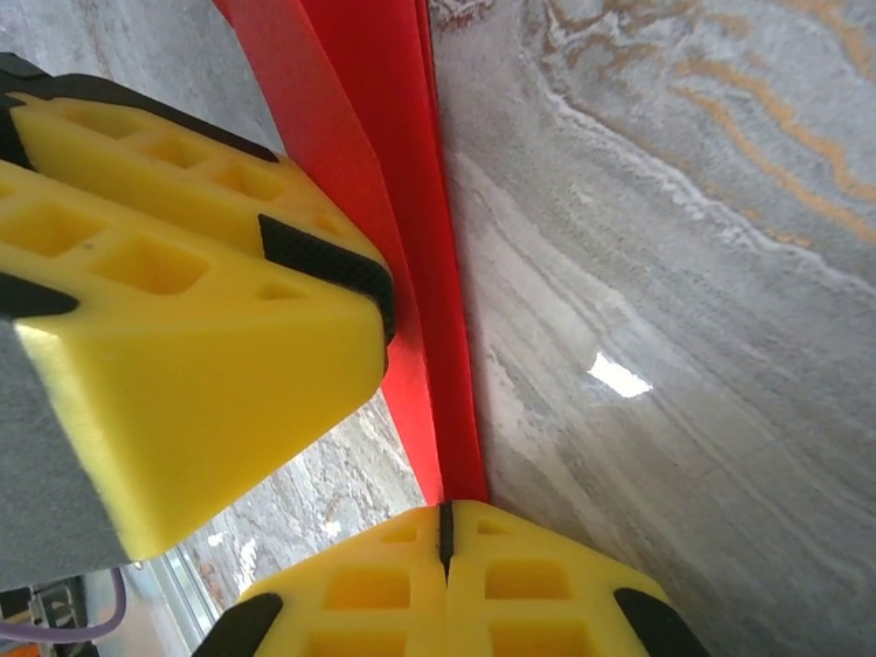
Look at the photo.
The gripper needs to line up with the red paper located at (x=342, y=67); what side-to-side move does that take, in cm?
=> 1.7 centimeters to the left
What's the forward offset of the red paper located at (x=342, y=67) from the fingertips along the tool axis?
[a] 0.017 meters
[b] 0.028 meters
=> b
